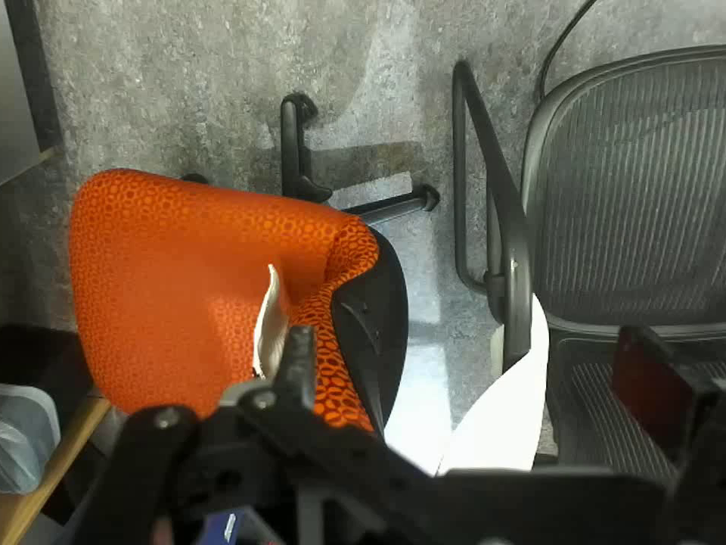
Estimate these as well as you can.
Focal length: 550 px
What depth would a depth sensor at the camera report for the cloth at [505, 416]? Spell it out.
Six hundred sixty-four millimetres

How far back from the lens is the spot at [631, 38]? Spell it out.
One thousand seventy-eight millimetres

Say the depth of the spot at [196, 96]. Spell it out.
One thousand two hundred thirty-two millimetres

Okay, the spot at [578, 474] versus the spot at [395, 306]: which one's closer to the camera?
The spot at [578, 474]

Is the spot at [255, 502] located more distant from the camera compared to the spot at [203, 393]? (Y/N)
N

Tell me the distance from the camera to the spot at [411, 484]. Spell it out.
Eighty-three millimetres

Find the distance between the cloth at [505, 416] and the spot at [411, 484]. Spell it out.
Six hundred nineteen millimetres

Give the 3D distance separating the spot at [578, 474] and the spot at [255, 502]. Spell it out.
Sixty-three millimetres

